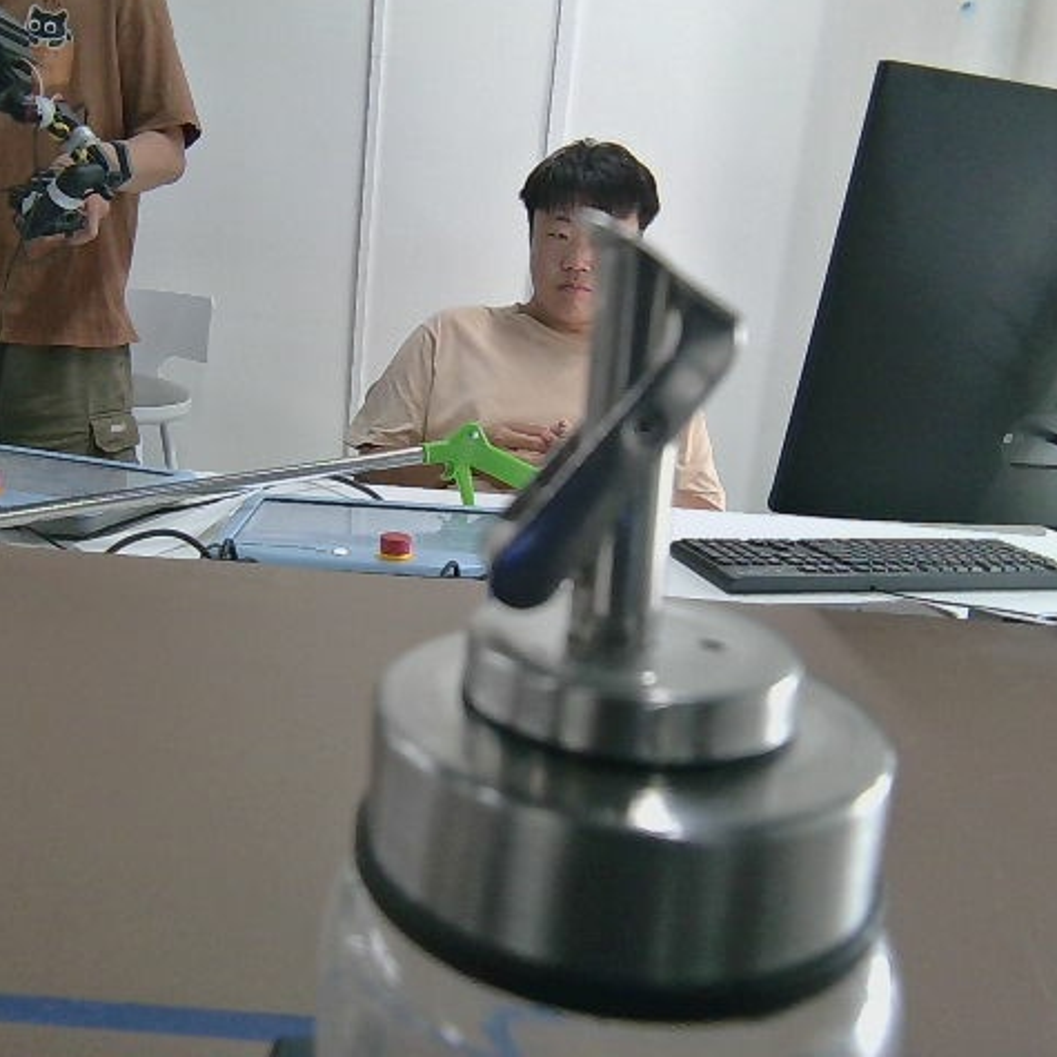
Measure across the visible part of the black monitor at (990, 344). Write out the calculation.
True size ≈ 31.6 cm
Endpoints: (959, 522), (1036, 86)
Size in pixels = sqrt((1036 - 959)^2 + (522 - 86)^2) = 443 px
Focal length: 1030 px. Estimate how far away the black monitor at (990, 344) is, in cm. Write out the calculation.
Depth = focal length * true size / size in pixels = 1030 * 31.6 / 443 = 73.5 cm
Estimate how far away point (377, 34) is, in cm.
235.4
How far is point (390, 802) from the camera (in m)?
0.095
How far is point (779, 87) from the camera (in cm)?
239.3
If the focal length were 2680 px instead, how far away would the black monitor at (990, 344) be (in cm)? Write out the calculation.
Depth = focal length * true size / size in pixels = 2680 * 31.6 / 443 = 191.2 cm
